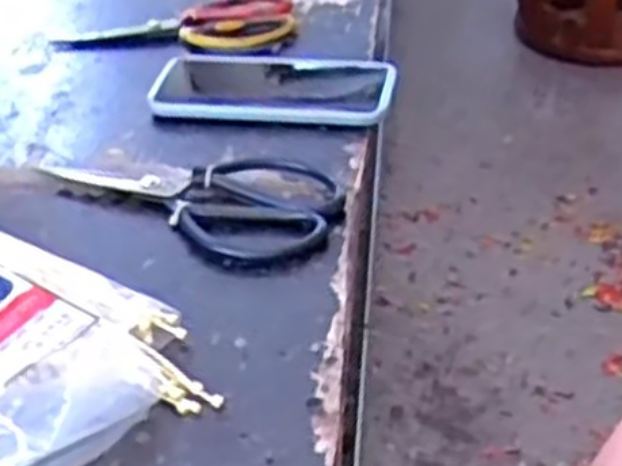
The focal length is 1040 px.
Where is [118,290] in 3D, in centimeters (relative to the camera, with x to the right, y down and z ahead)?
(-10.3, 3.1, 55.1)

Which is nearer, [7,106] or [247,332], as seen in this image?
[247,332]

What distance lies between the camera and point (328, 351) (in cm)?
52.7

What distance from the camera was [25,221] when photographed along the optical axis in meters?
0.638

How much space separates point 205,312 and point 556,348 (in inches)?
33.34

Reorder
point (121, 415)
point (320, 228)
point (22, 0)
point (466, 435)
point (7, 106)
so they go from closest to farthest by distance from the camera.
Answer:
point (121, 415) → point (320, 228) → point (7, 106) → point (22, 0) → point (466, 435)

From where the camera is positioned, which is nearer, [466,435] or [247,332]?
[247,332]

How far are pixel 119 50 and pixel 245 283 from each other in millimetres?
325

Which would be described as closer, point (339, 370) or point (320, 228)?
point (339, 370)

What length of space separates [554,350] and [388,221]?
13.36 inches

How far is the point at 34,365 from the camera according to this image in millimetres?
502

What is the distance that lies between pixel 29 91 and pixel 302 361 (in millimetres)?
370

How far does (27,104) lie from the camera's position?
2.495 ft

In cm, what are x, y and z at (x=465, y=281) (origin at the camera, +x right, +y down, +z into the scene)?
(21.0, 6.6, 144.3)

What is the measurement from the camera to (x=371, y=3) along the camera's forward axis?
34.39 inches

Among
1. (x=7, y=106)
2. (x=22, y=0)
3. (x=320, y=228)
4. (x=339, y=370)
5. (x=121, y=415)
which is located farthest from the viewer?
(x=22, y=0)

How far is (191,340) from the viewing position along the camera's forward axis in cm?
54.1

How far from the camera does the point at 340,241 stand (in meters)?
0.610

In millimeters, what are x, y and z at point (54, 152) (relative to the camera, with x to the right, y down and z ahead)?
(-173, -54, 695)

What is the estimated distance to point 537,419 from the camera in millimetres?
1240

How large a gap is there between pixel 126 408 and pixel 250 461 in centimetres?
6.1

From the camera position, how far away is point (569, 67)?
1879 millimetres

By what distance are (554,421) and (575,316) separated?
191 millimetres
